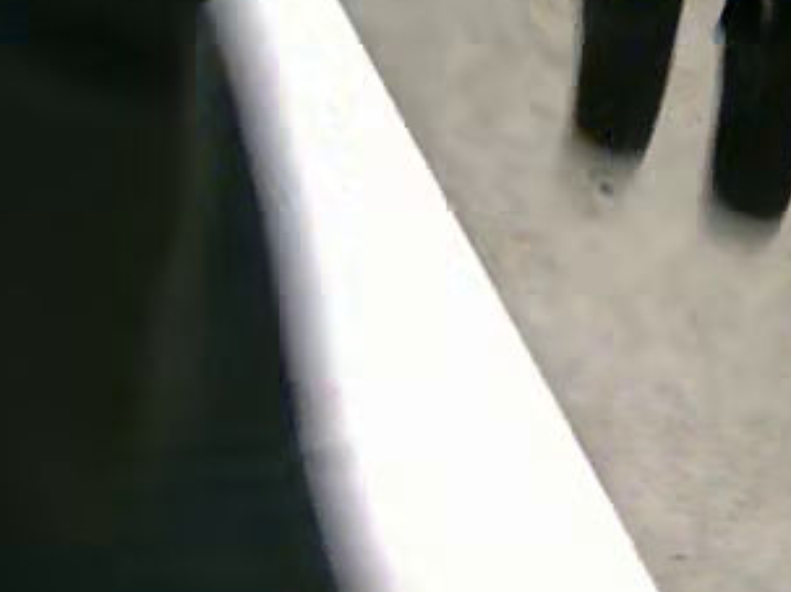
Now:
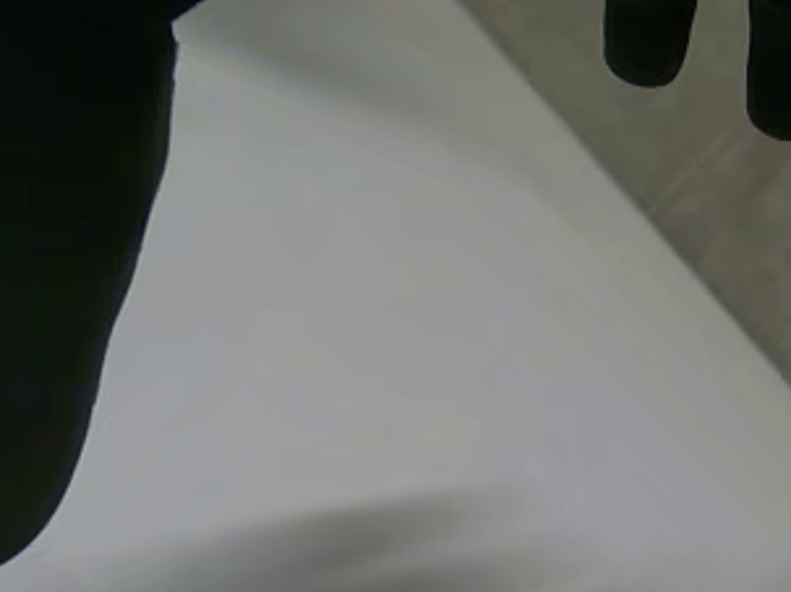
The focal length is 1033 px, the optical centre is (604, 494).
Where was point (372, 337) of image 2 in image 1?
out of view
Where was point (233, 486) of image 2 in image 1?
out of view
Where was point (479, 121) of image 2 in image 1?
out of view
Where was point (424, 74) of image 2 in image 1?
out of view
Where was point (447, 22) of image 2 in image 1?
out of view
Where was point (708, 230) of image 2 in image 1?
out of view
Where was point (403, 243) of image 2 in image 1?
out of view
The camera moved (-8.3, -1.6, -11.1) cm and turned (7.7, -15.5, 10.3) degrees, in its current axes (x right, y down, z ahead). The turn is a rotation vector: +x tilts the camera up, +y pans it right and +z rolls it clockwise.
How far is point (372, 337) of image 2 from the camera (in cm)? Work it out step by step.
Match in image 1: out of view, so can't triangulate
Depth by eye ≈ 32.3 cm
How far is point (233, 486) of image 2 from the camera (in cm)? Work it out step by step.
Match in image 1: out of view, so can't triangulate
Depth by eye ≈ 23.5 cm
